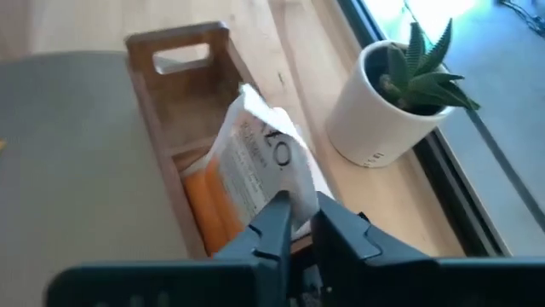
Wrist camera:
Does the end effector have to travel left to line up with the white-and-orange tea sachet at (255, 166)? yes
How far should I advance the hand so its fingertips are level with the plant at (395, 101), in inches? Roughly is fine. 4 inches forward.
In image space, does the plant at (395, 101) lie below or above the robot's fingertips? In the photo, the plant at (395, 101) is above the robot's fingertips.
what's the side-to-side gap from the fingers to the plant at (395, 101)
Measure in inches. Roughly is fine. That's 3 inches to the right.
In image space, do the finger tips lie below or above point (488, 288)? In the picture, the finger tips are above point (488, 288).
